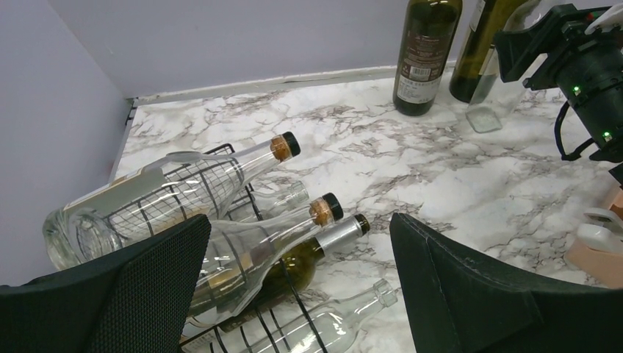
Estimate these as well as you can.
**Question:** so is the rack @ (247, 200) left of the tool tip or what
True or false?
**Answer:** true

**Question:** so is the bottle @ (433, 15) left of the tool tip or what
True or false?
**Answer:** false

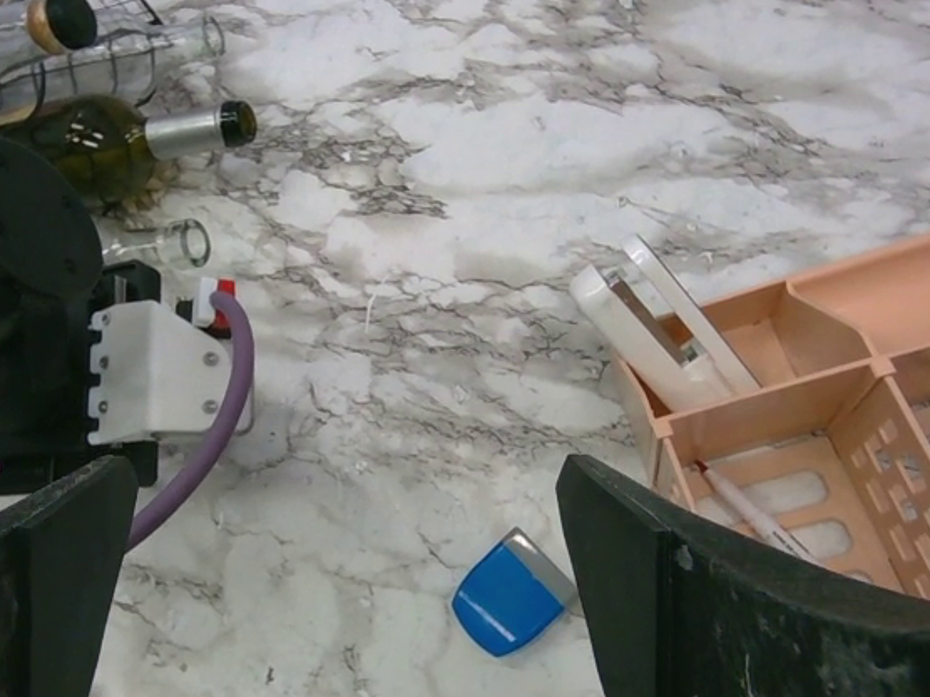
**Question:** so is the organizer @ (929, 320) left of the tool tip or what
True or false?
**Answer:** false

